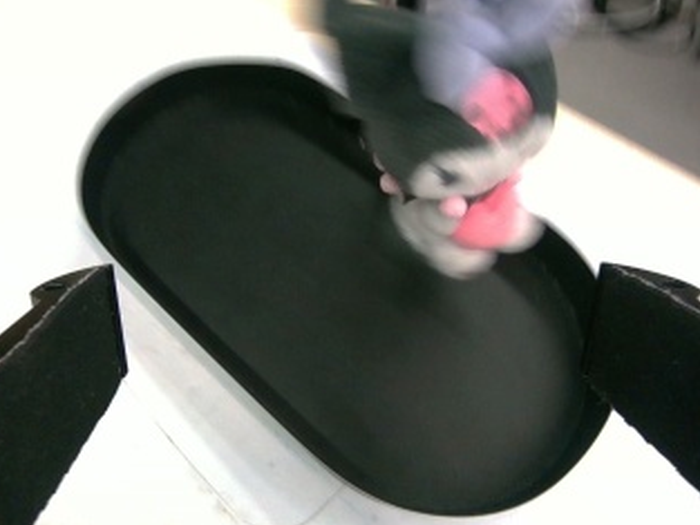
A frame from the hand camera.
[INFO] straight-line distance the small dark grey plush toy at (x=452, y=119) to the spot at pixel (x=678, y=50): 147.9 centimetres.
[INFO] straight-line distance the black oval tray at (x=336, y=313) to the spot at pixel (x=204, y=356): 7.0 centimetres.
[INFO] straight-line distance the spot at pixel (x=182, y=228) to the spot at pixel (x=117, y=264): 4.0 centimetres.
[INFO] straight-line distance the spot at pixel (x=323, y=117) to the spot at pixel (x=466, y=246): 14.7 centimetres.
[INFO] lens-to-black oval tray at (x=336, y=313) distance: 24.9 centimetres.
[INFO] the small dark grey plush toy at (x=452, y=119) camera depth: 14.9 centimetres.
